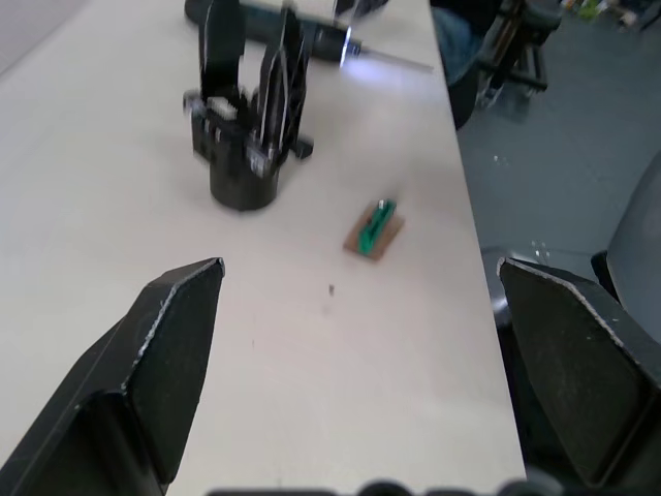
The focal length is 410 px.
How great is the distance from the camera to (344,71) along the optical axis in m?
0.42

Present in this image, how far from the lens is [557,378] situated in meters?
0.07

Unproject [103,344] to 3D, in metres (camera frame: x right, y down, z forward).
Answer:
(-0.037, 0.016, 0.065)

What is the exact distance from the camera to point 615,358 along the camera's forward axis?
0.211 feet

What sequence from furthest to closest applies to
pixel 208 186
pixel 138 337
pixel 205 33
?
1. pixel 208 186
2. pixel 205 33
3. pixel 138 337

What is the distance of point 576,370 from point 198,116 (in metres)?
0.24

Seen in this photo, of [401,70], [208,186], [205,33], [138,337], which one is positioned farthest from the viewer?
[401,70]

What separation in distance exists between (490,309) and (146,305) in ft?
0.80

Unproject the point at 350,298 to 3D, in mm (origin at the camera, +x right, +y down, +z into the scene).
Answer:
(12, 32, 257)

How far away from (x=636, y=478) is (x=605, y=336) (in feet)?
0.07

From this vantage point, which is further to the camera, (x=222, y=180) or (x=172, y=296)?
(x=222, y=180)

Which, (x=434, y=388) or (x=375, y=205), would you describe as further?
(x=375, y=205)

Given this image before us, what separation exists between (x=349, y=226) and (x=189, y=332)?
0.22 meters

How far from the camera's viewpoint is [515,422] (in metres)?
0.23

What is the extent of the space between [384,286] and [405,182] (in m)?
0.10

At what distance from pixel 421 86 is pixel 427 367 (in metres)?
0.31

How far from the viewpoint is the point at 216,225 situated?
0.896 ft

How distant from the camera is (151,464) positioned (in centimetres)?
6.4

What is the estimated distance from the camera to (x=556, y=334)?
76mm

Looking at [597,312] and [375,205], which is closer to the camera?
[597,312]

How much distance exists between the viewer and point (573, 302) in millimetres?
73

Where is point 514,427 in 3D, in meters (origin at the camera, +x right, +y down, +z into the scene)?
(0.101, 0.099, 0.222)

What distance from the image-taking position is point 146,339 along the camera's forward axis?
63 mm
